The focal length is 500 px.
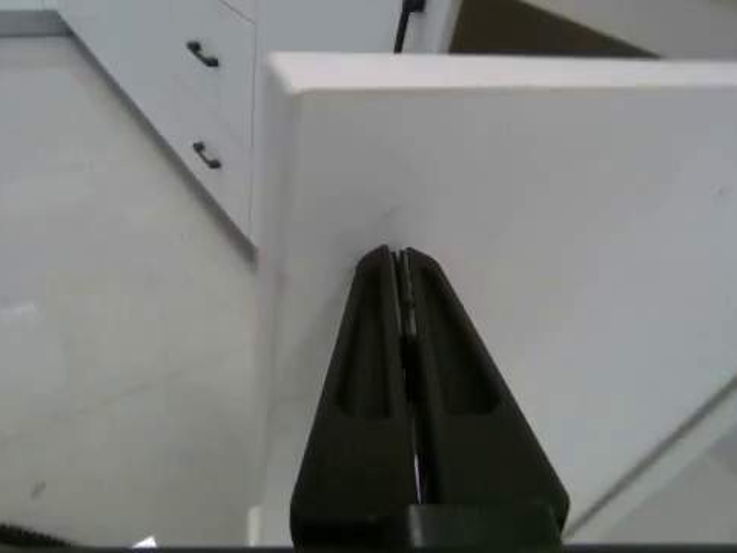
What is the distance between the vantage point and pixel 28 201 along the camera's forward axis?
4.043 feet

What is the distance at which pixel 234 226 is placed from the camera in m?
1.267

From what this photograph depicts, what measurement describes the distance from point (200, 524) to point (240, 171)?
0.688 metres

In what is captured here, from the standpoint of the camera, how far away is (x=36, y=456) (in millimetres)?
777

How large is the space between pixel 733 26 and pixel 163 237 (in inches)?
44.56

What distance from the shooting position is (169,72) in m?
1.266

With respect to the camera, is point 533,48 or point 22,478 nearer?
point 533,48

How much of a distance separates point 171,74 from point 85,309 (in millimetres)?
633

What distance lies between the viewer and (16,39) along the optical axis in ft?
6.344

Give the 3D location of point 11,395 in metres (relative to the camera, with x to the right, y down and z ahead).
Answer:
(-0.605, 0.202, 0.846)

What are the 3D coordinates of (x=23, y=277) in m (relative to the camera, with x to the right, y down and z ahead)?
(-0.722, 0.002, 1.046)

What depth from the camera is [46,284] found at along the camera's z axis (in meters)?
1.040

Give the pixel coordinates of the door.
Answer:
(581, 231)

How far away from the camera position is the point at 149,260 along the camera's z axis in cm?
113.7

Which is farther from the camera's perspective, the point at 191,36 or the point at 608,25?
the point at 191,36

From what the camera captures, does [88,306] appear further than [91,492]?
Yes

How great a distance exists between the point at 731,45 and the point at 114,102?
1.755 meters

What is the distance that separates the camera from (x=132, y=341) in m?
0.964
